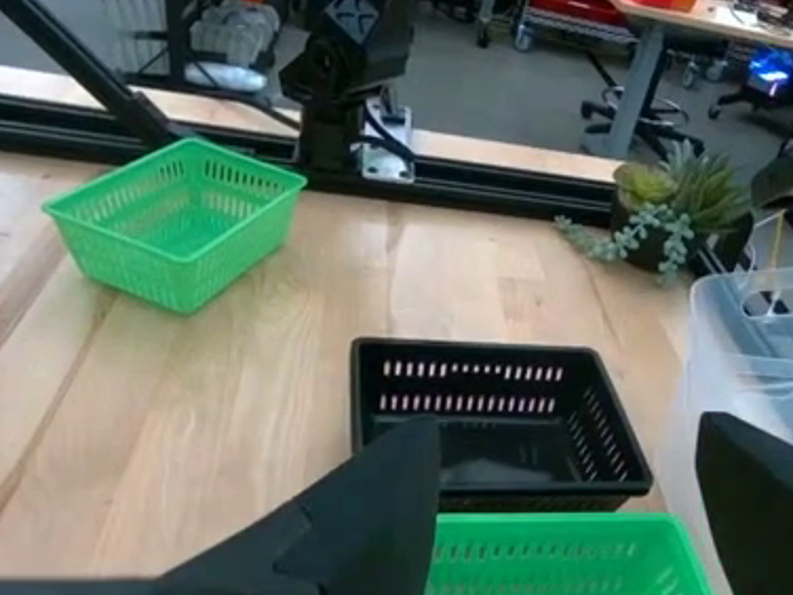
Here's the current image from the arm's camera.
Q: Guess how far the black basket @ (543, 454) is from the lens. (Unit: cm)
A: 43.0 cm or so.
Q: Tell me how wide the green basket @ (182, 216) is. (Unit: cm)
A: Somewhere near 16.4 cm.
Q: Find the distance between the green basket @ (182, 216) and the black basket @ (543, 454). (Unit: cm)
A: My estimate is 35.7 cm.
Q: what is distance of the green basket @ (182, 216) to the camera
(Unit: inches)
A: I'd estimate 21.9 in.
